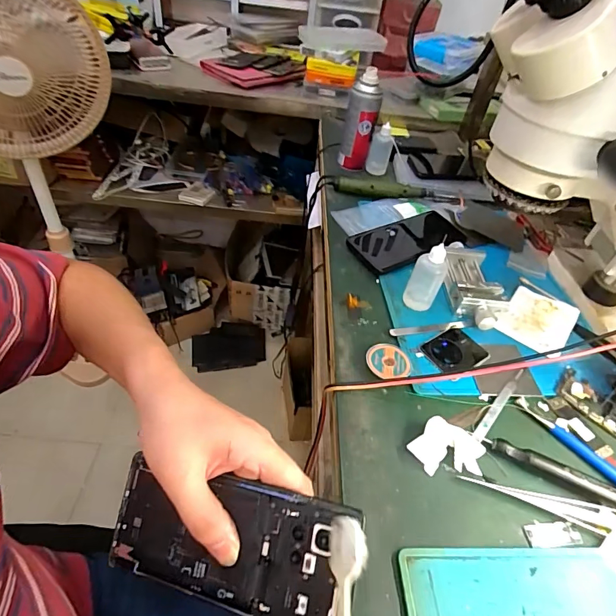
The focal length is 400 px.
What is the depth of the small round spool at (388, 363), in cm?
40.7
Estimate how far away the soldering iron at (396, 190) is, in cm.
65.1
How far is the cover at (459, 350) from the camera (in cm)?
43.3
